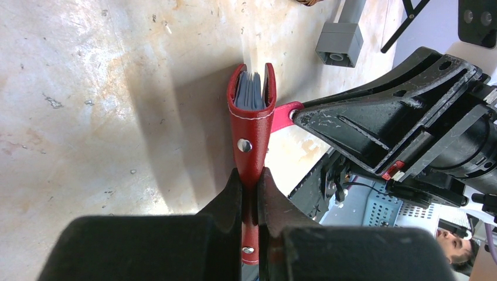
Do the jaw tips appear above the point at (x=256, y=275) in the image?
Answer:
Yes.
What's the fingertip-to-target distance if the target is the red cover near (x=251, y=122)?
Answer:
54 mm in a straight line.
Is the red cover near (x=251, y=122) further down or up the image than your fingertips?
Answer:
The red cover near (x=251, y=122) is further up in the image.
